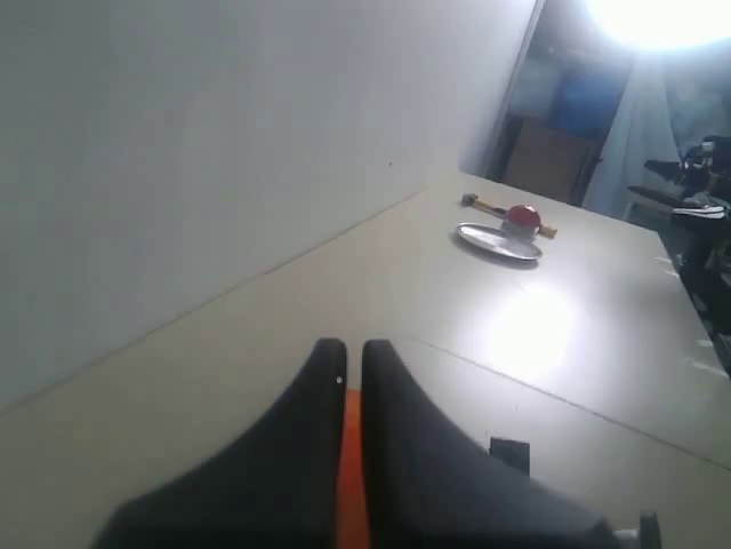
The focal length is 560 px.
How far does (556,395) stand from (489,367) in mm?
83

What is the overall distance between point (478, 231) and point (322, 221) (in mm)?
409

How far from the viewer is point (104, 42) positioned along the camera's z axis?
405 mm

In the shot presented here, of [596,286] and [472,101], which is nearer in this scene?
[596,286]

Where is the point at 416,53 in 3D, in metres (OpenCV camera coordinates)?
(0.101, -0.366, 1.056)

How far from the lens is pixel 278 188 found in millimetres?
743

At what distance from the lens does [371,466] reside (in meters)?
0.091

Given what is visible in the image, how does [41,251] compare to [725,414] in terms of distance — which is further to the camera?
[725,414]

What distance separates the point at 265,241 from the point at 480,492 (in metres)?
0.719

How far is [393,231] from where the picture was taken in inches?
43.84

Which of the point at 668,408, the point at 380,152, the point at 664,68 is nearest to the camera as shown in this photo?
the point at 668,408

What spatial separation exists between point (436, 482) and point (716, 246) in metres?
1.477

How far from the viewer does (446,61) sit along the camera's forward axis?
1.253m

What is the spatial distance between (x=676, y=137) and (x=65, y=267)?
269.3 centimetres

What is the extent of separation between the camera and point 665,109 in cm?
252.3

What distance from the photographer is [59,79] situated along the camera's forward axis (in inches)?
15.13

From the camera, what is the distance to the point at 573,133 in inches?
106.17

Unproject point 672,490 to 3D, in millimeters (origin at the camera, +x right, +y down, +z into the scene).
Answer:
(304, 237, 558)

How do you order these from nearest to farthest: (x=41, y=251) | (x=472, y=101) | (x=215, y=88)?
(x=41, y=251), (x=215, y=88), (x=472, y=101)

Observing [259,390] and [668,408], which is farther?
[668,408]

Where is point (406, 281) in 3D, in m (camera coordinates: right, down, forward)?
(0.069, 0.053, 0.892)

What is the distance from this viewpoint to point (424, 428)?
8.0cm

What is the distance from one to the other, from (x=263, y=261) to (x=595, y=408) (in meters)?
0.462
